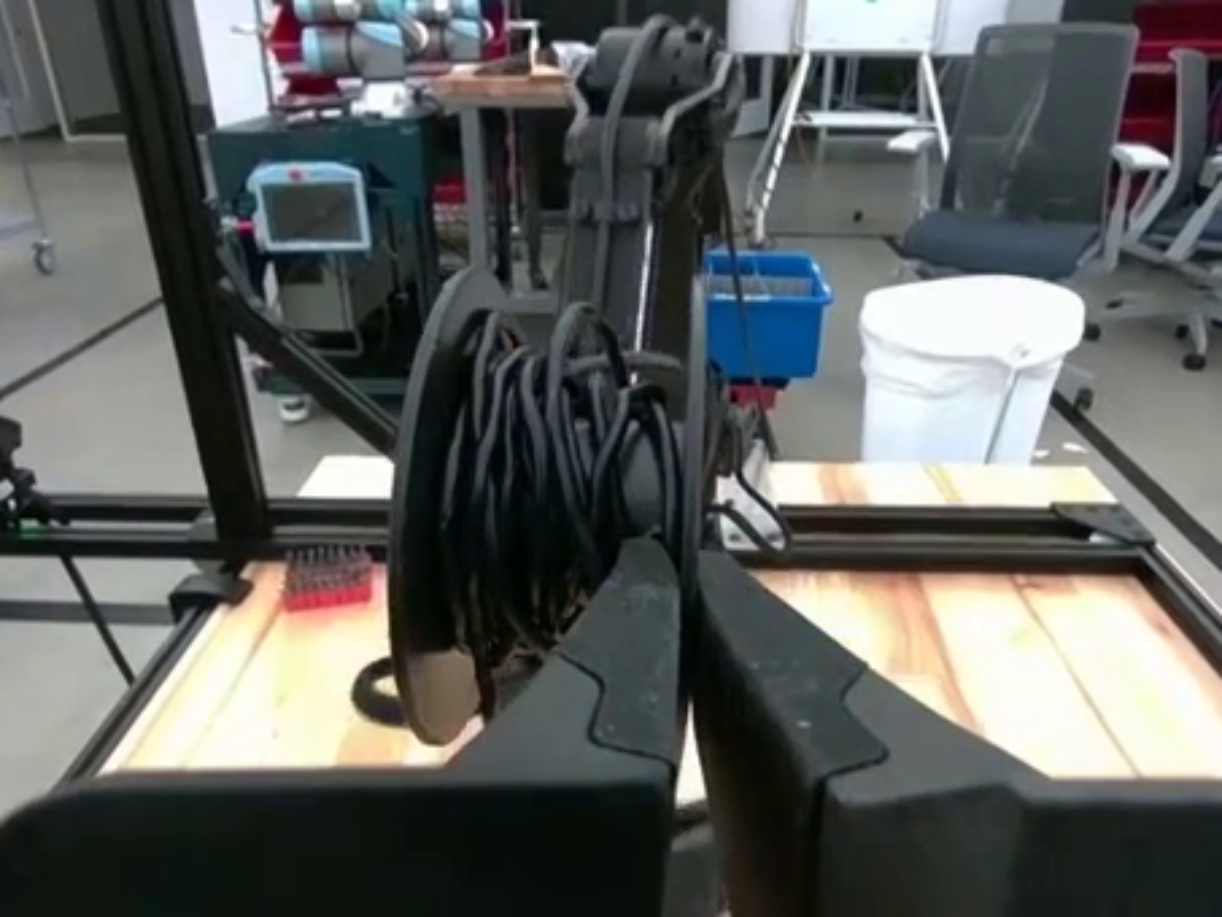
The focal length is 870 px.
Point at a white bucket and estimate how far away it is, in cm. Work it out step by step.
Pixel: (969, 338)
Edges: (864, 369), (1058, 369)
Size in pixels = 1058 − 864 = 194 px
Actual size ≈ 39.0 cm
Depth = focal length × actual size ÷ size in pixels = 870 × 39.0 ÷ 194 = 174.9 cm
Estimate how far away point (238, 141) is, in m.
2.271
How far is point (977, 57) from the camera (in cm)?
283.1
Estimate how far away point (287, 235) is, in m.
2.365
